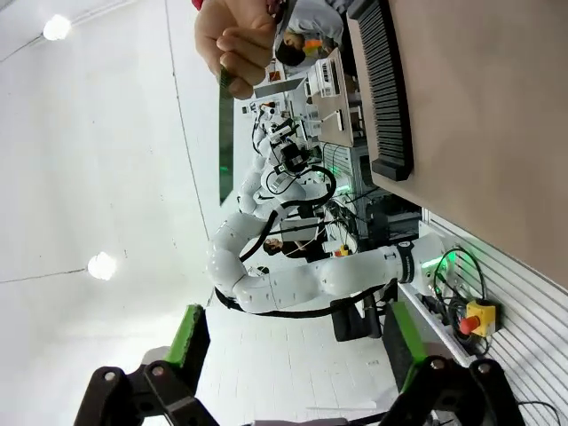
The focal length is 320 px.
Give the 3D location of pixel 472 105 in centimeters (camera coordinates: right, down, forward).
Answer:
(30.3, -18.9, 43.3)

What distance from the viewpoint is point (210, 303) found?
15.571 feet

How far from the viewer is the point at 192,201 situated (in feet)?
16.58

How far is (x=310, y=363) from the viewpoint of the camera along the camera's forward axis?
3269mm

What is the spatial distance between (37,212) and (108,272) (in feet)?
9.18

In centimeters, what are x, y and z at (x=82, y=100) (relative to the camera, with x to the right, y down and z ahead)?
(-336.4, -199.3, 425.2)

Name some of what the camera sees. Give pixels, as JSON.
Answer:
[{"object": "PCB", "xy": [224, 134]}]

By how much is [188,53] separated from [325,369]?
15.386ft

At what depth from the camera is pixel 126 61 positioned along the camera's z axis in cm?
416.1

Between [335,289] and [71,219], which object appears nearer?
[335,289]

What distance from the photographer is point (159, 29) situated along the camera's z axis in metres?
4.06

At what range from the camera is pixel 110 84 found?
4246 mm

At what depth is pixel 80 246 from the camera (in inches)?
197.38

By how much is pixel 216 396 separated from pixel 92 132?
4.37m

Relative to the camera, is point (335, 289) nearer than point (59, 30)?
Yes

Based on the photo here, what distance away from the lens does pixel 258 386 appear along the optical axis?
303.1cm

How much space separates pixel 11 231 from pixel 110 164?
2.15 meters

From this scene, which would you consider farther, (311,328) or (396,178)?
(311,328)
